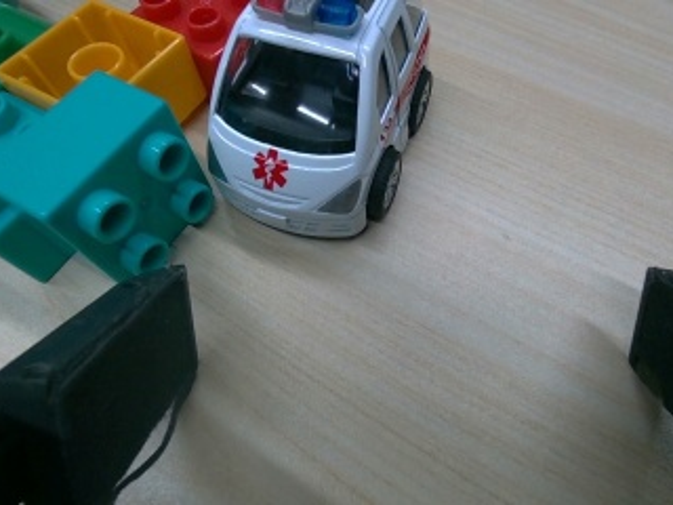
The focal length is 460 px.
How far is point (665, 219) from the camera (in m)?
0.113
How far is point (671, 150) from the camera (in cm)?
12.4
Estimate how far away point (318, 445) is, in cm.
9.0
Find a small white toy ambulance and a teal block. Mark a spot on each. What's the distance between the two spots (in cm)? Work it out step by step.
Small white toy ambulance: at (320, 93), depth ≈ 9.3 cm
Teal block: at (110, 184), depth ≈ 8.6 cm
Gap in the image plane ≈ 4.4 cm
Depth gap = 9.3 − 8.6 = 0.7 cm
Distance = √(gap in the image plane² + depth gap²) = √(4.4² + 0.7²) = 4.5 cm
